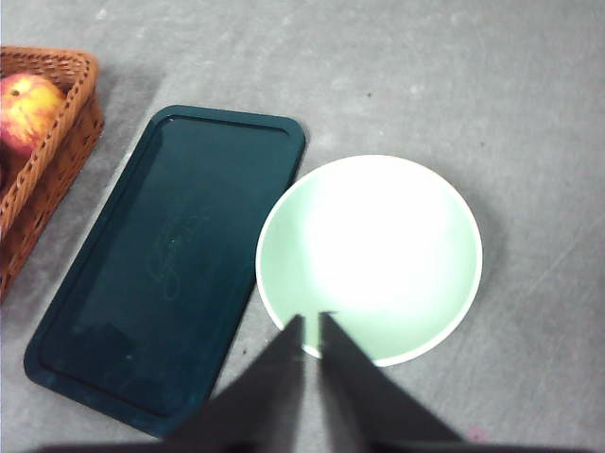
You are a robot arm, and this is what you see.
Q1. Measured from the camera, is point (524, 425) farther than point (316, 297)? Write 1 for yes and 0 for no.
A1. 0

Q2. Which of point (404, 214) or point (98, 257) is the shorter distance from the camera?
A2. Point (404, 214).

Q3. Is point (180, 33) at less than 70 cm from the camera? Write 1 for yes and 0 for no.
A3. 1

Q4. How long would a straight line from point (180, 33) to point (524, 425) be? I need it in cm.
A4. Approximately 48.4 cm.

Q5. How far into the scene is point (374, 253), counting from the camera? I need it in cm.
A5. Approximately 31.8 cm.

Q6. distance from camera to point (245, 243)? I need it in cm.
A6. Approximately 34.1 cm.

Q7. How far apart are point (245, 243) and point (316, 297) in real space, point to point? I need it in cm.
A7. Approximately 7.3 cm.

